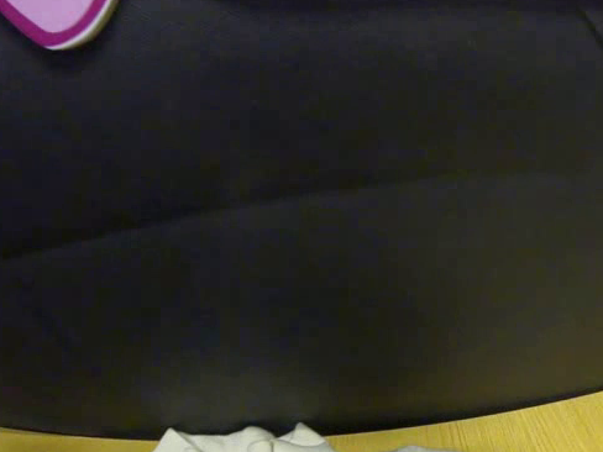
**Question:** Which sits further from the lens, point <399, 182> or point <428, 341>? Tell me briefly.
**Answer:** Between point <428, 341> and point <399, 182>, the greater distance from the camera belongs to point <428, 341>.

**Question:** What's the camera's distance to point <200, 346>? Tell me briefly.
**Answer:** From where the picture was taken, point <200, 346> is about 226 millimetres away.

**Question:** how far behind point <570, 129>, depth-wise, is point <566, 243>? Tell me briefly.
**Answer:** The difference in camera distance, point <566, 243> minus point <570, 129>, is 30 millimetres.

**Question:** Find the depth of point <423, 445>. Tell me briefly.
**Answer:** From the viewpoint of this photo, point <423, 445> is 256 millimetres away.

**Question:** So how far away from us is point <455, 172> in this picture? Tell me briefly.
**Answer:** The camera is separated from point <455, 172> by 160 millimetres.

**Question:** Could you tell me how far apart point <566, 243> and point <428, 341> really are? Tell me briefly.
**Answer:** Point <566, 243> and point <428, 341> sit about 103 millimetres from each other.

